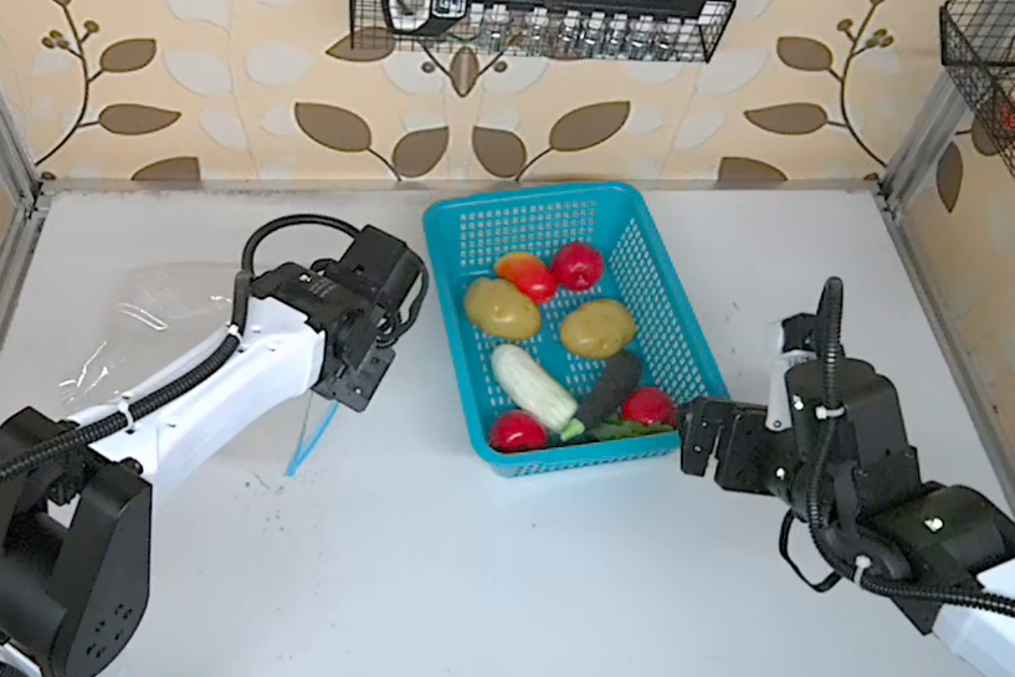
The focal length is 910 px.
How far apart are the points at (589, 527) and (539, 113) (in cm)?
52.4
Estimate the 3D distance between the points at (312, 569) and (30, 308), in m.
0.49
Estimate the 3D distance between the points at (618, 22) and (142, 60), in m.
0.57
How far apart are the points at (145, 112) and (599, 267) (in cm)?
60.5
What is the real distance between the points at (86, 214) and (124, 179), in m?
0.08
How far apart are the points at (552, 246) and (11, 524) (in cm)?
76.3
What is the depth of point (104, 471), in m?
0.49
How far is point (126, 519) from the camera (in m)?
0.47
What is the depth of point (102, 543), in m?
0.46
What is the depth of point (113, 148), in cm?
121.5
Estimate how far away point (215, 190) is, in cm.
122.4
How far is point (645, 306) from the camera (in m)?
1.04
